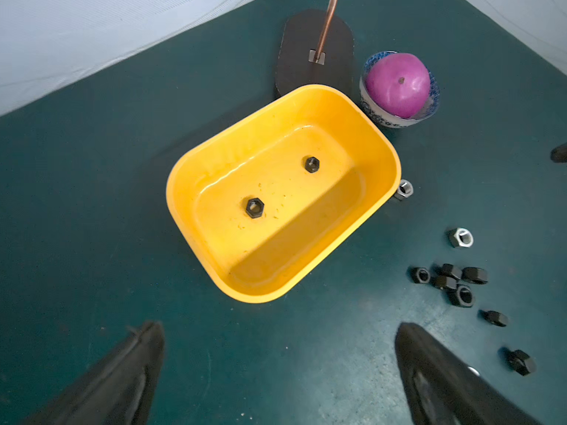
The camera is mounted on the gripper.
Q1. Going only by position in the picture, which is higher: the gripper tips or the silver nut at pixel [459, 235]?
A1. the silver nut at pixel [459, 235]

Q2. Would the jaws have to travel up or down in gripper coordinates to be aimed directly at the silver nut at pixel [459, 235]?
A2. down

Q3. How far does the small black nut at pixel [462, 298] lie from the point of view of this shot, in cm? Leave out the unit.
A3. 30.3

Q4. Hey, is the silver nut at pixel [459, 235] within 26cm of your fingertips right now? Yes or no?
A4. no

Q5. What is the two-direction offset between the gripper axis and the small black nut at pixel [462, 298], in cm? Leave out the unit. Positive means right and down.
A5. [22.3, 15.3]

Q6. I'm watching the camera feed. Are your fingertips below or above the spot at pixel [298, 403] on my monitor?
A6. above

